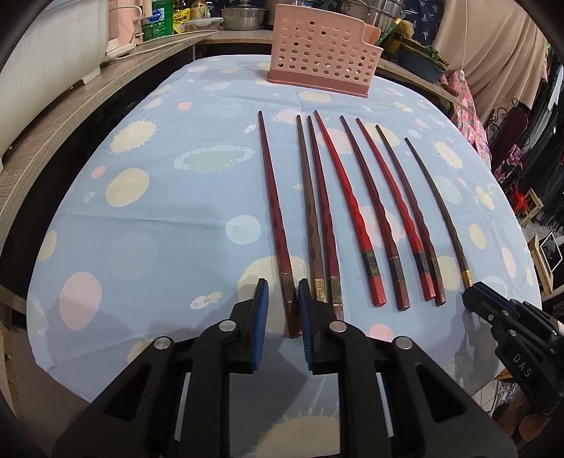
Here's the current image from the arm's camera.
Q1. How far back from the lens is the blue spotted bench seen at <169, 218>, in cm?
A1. ~14.6 cm

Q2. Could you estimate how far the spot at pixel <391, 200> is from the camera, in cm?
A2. ~18.2 cm

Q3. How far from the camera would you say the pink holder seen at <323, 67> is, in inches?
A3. ~11.0 in

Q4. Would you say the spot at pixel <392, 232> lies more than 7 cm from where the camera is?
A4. yes

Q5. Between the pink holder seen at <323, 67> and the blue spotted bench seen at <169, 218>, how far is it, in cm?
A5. ~32.6 cm

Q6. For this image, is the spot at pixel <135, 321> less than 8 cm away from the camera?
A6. no

